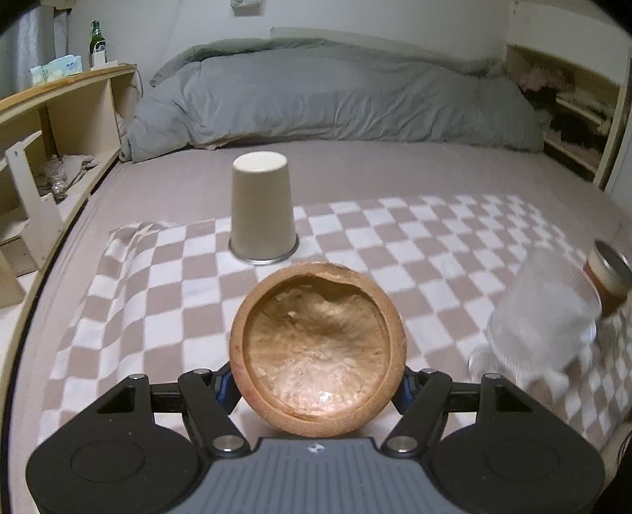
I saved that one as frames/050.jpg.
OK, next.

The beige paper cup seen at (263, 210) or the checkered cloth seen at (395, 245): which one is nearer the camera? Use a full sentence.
Of the beige paper cup seen at (263, 210) and the checkered cloth seen at (395, 245), the lower depth value goes to the beige paper cup.

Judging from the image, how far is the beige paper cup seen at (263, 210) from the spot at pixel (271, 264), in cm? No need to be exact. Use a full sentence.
A straight line from the beige paper cup seen at (263, 210) to the spot at pixel (271, 264) would be 6 cm long.

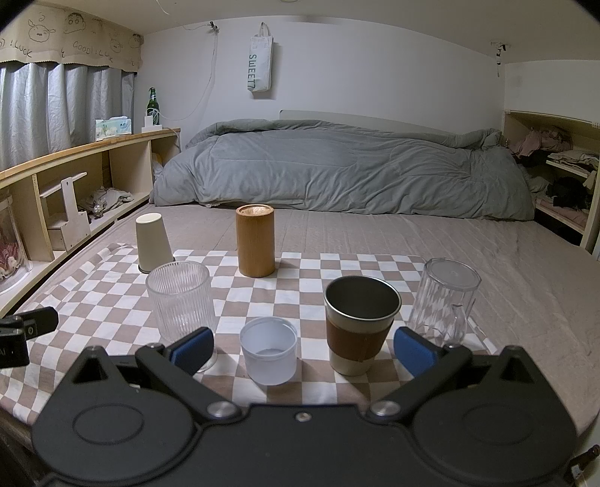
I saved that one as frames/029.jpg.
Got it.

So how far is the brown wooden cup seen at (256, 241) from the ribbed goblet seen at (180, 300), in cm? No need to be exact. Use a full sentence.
distance from the brown wooden cup seen at (256, 241) to the ribbed goblet seen at (180, 300) is roughly 24 cm

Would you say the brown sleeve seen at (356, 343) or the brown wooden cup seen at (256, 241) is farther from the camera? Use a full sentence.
Depth comparison of the brown sleeve seen at (356, 343) and the brown wooden cup seen at (256, 241): the farther is the brown wooden cup.

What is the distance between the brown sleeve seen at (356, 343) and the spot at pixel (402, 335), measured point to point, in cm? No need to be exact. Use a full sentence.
The straight-line distance between the brown sleeve seen at (356, 343) and the spot at pixel (402, 335) is 17 cm.

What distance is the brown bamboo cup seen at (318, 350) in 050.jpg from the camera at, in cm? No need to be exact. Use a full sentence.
The brown bamboo cup seen at (318, 350) in 050.jpg sits 12 cm from the camera.

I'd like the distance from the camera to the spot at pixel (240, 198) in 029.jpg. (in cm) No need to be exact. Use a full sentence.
The spot at pixel (240, 198) in 029.jpg lies at roughly 107 cm from the camera.

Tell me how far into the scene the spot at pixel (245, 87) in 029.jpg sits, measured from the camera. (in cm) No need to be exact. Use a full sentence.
The camera's distance to the spot at pixel (245, 87) in 029.jpg comes out to 124 cm.

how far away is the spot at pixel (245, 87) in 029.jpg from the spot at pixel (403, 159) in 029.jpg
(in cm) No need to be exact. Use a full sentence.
The vector from the spot at pixel (403, 159) in 029.jpg to the spot at pixel (245, 87) in 029.jpg has a length of 89 cm.

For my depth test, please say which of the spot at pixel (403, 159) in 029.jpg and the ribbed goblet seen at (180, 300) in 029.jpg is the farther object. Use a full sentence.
When the spot at pixel (403, 159) in 029.jpg and the ribbed goblet seen at (180, 300) in 029.jpg are compared by camera distance, the farther is the spot at pixel (403, 159) in 029.jpg.

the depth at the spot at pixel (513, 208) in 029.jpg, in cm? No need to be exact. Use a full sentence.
Measured from the camera, the spot at pixel (513, 208) in 029.jpg is 110 cm away.

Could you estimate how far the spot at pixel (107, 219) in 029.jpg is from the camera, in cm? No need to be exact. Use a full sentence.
Looking through the camera, the spot at pixel (107, 219) in 029.jpg is about 81 cm away.

